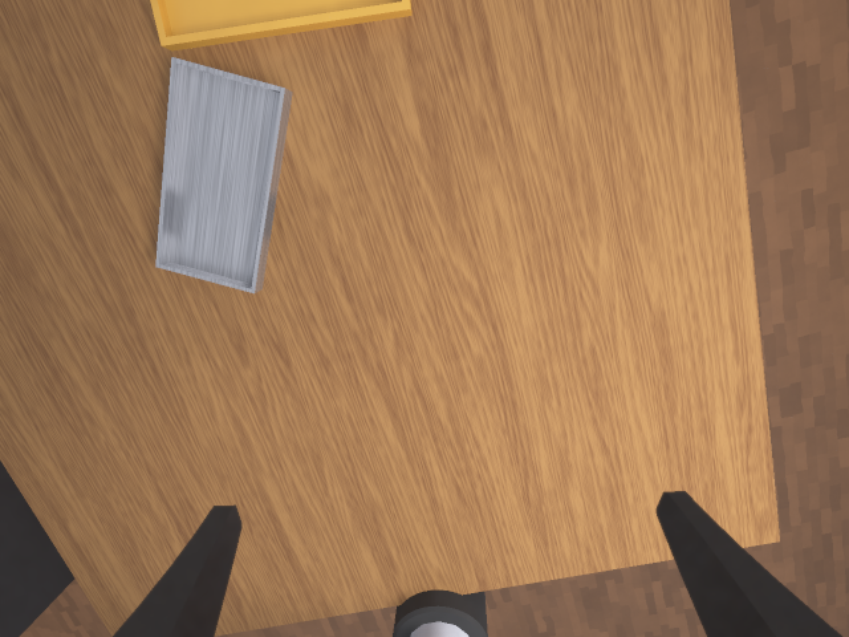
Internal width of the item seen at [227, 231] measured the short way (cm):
7.0 cm
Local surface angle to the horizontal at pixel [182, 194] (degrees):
1°
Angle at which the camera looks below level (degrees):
72°
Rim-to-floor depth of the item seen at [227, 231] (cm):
1.1 cm
